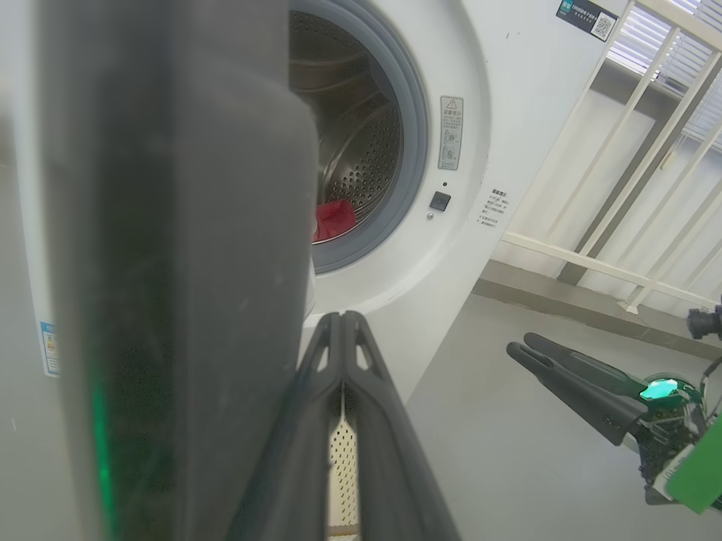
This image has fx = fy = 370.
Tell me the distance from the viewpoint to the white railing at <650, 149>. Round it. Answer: Approximately 123cm.
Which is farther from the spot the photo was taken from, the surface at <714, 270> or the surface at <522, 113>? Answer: The surface at <714, 270>.
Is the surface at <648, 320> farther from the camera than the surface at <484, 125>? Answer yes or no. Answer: Yes.
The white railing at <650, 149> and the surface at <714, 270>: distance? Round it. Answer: Approximately 57cm.
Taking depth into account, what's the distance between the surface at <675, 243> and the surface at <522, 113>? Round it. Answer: Approximately 134cm.
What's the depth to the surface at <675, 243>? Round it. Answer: Approximately 133cm.
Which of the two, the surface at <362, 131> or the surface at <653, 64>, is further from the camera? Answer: The surface at <653, 64>.
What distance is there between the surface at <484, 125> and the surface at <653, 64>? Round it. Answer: Approximately 107cm.
